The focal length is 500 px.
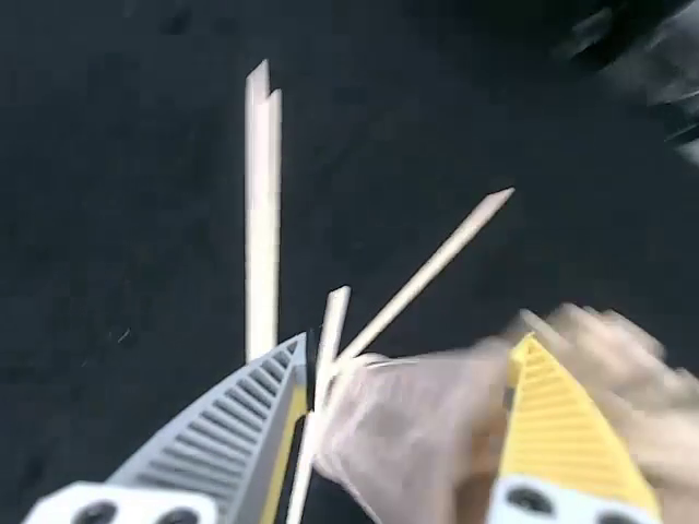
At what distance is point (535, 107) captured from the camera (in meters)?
0.383

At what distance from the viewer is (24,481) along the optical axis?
0.822 ft

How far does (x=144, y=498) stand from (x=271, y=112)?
0.286m

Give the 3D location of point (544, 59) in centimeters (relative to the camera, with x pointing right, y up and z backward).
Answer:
(16.3, 15.5, -39.5)

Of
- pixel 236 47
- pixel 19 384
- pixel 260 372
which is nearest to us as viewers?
pixel 260 372

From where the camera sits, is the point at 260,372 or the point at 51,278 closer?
the point at 260,372

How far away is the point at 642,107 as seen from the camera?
41.0 cm

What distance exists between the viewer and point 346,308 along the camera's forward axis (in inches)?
12.24

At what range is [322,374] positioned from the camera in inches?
11.78

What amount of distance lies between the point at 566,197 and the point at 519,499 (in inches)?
13.38

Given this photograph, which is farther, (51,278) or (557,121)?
(557,121)

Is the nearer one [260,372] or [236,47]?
[260,372]

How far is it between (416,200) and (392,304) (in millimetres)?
74

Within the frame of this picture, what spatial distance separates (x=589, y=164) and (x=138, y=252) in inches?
13.01

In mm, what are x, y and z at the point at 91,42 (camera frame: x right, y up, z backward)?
(-151, 131, -306)

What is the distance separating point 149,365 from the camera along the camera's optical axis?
275mm

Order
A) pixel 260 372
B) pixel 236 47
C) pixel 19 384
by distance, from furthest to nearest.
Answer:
pixel 236 47
pixel 19 384
pixel 260 372

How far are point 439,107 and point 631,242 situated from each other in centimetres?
17.9

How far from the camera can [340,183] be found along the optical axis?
12.91 inches

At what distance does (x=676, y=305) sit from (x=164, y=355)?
0.368 metres

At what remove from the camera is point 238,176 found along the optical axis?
12.24 inches

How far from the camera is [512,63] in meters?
0.386

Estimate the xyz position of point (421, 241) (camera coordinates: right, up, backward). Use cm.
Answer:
(5.6, 0.9, -33.4)
